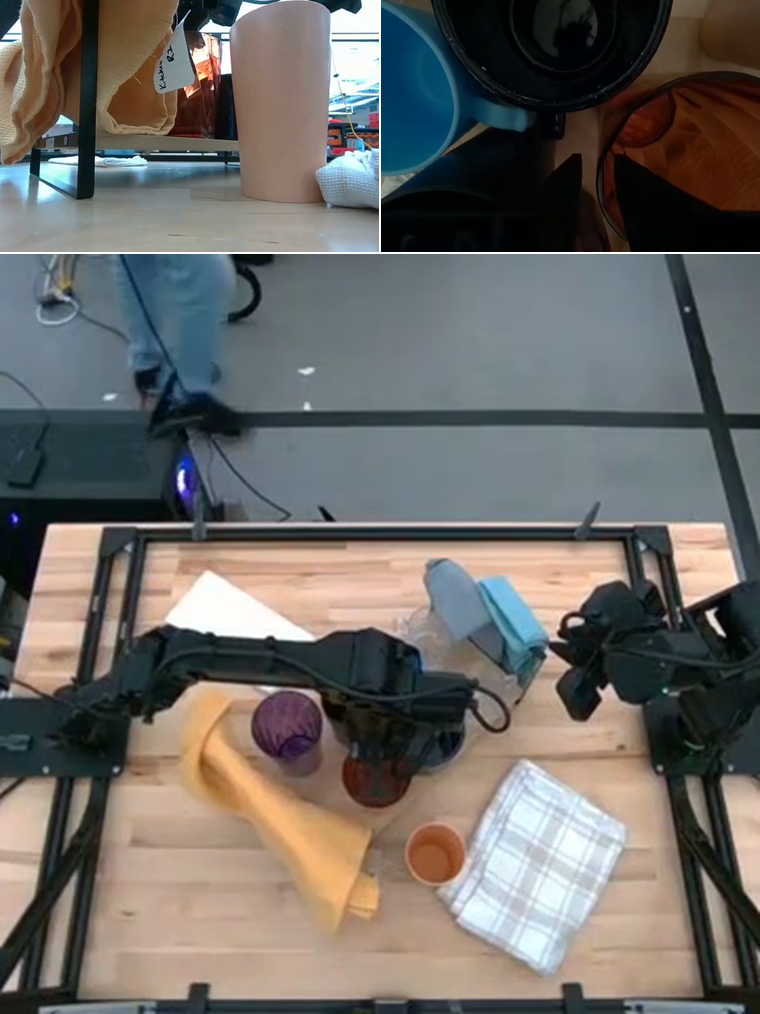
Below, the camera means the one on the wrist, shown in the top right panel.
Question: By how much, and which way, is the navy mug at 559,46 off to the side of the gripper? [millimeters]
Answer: left 29

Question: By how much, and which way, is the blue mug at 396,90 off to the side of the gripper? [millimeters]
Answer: left 138

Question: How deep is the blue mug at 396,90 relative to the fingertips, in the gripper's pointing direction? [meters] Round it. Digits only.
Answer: 0.06

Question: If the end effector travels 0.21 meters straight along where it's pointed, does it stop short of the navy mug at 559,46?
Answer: No.

